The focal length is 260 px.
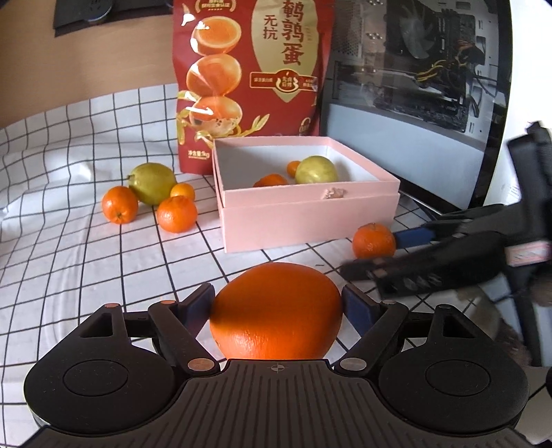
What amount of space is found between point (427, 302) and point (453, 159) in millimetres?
191

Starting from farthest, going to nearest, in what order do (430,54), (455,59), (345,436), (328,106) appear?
(328,106) > (430,54) > (455,59) > (345,436)

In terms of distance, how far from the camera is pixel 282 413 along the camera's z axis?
45 mm

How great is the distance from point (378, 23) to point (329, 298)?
0.42m

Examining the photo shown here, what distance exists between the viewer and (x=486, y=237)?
142 millimetres

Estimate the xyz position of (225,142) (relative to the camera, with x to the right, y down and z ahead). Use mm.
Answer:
(-79, -131, 378)

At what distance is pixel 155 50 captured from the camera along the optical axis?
339 mm

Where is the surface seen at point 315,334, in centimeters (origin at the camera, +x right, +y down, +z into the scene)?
(1.7, 4.9, 11.1)

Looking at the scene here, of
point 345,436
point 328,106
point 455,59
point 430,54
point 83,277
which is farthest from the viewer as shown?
point 328,106

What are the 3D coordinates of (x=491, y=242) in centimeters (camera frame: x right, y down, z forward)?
(14.7, 1.0, 13.3)

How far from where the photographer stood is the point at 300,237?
0.27m

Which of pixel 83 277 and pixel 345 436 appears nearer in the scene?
pixel 345 436

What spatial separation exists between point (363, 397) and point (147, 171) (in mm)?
327

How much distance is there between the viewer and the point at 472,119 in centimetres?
33.8

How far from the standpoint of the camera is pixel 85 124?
0.34 meters

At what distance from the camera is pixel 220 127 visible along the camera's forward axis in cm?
37.8

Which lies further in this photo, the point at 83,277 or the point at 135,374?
the point at 83,277

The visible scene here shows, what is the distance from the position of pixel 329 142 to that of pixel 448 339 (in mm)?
403

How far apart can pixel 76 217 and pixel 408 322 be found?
410mm

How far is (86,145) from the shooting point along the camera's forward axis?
0.33 meters

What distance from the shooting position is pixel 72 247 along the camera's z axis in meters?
0.24

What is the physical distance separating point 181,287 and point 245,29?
1.221ft

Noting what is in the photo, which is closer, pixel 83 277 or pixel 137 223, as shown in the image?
pixel 83 277
